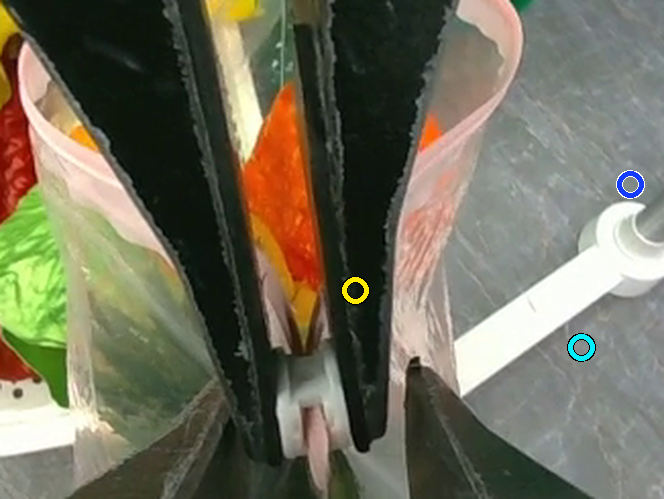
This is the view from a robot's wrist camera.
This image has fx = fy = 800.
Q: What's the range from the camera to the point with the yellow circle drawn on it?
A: 3.8 in.
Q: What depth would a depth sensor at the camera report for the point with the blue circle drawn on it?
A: 22.0 in.
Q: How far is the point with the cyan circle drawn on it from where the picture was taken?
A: 19.7 in.
